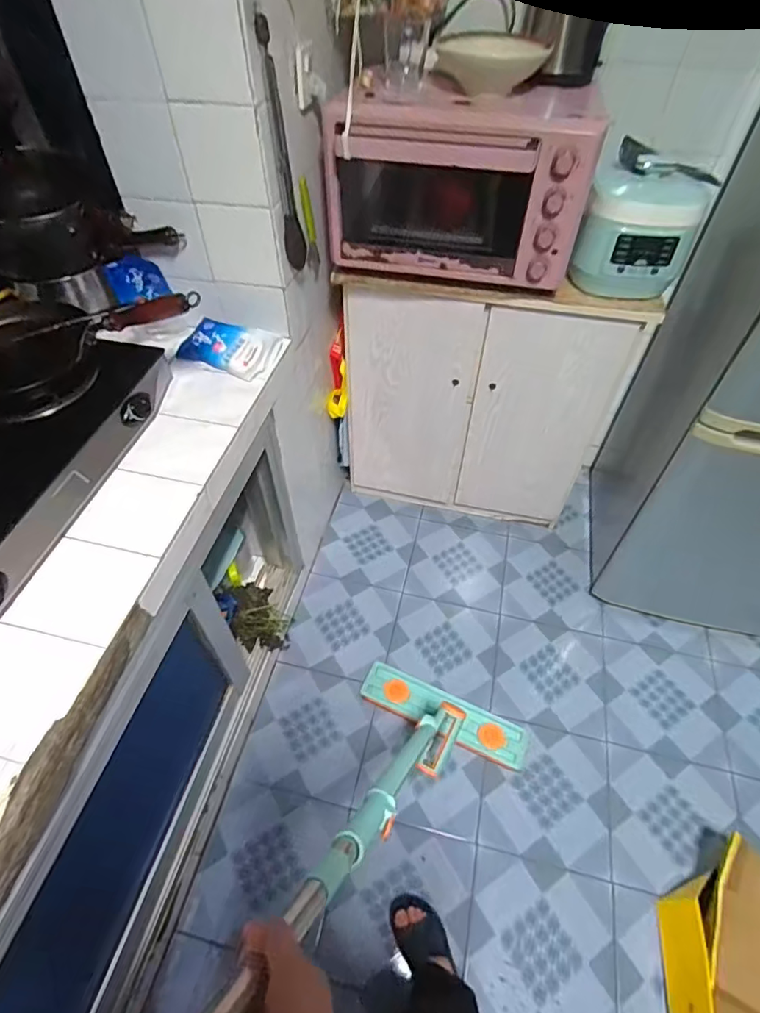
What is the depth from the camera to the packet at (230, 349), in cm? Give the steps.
Edges: (189, 335), (275, 362)
Physical span across the view ≈ 18.8 cm
Span in pixels = √((275 - 189)² + (362 - 335)²) = 90 px
Focal length ≈ 510 px
Depth = focal length · physical span / span in pixels = 510 · 18.8 / 90 = 106.5 cm
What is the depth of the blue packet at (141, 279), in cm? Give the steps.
Edges: (107, 286), (161, 272)
Physical span across the view ≈ 10.9 cm
Span in pixels = √((161 - 107)² + (286 - 272)²) = 56 px
Depth = focal length · physical span / span in pixels = 510 · 10.9 / 56 = 99.3 cm
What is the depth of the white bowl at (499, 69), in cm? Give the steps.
Edges: (435, 52), (551, 52)
Physical span across the view ≈ 23.0 cm
Span in pixels = 551 - 435 = 116 px
Depth = focal length · physical span / span in pixels = 510 · 23.0 / 116 = 101.1 cm
